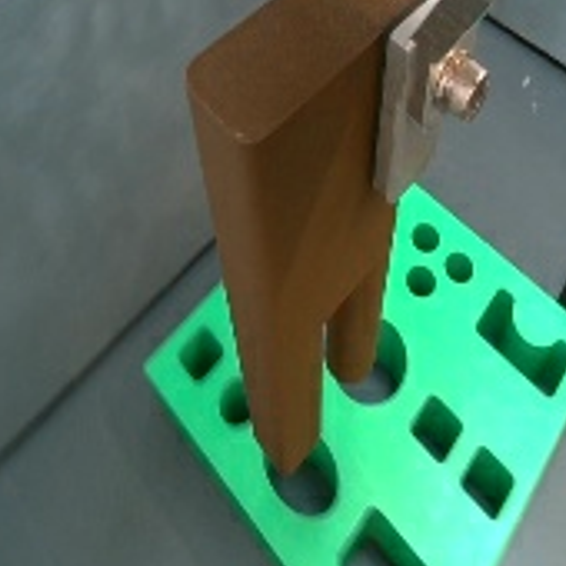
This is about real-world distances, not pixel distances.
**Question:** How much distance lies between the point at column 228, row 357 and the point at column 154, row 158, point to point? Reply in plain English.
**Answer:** My estimate is 6.0 in.

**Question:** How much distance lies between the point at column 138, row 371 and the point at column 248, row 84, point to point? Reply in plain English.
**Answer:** My estimate is 13.8 in.

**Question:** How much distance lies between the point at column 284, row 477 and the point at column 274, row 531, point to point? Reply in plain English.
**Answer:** My estimate is 2.4 in.

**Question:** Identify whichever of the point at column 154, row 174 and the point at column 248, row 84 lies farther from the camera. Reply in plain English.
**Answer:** The point at column 154, row 174, I'd say.

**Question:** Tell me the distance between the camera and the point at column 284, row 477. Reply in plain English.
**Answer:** Maybe 15.0 in.

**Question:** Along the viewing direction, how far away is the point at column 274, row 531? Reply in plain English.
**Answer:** It's roughly 12.7 in from the lens.

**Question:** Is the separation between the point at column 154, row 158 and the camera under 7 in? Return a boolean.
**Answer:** false

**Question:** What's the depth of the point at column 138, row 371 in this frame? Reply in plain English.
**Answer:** 17.0 in.

